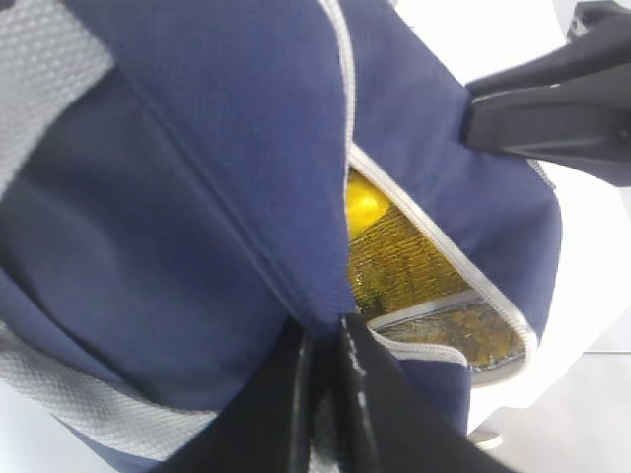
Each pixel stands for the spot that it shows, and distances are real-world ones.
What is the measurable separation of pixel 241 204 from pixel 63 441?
0.234 metres

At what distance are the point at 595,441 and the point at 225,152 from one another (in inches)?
44.19

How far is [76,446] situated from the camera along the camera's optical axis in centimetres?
25.9

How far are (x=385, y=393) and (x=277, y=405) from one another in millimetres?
18

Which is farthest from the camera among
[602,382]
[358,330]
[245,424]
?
[602,382]

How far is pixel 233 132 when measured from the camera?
3.66 inches

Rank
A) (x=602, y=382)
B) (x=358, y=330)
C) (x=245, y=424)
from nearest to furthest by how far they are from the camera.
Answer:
1. (x=245, y=424)
2. (x=358, y=330)
3. (x=602, y=382)

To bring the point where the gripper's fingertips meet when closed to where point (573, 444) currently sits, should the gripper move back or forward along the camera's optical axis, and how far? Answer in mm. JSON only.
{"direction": "forward", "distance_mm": 873}

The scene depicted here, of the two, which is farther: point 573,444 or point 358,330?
point 573,444

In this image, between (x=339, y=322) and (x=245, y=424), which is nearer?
(x=245, y=424)

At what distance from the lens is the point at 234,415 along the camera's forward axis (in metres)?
0.076

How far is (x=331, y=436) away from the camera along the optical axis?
10.4cm

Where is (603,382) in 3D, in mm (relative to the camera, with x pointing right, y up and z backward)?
(538, -302, -913)

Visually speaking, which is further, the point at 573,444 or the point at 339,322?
the point at 573,444

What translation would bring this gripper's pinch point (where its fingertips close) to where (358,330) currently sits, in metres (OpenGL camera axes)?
(0.007, 0.011, 0.014)

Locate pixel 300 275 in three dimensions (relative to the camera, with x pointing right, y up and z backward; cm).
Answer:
(-0.3, -1.1, -9.9)

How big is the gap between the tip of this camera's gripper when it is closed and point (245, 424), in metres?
0.049

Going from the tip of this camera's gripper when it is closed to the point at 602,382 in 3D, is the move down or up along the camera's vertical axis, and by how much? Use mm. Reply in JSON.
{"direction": "down", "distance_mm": 267}

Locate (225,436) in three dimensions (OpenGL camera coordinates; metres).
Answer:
(-0.013, -0.031, -0.070)

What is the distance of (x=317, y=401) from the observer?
0.106 metres

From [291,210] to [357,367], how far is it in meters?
0.033

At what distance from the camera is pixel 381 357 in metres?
0.094

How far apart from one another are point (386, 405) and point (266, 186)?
0.150 ft

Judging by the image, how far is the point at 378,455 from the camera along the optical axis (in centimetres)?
6.4

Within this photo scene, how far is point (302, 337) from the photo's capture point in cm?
10.2

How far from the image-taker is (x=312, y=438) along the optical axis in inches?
4.09
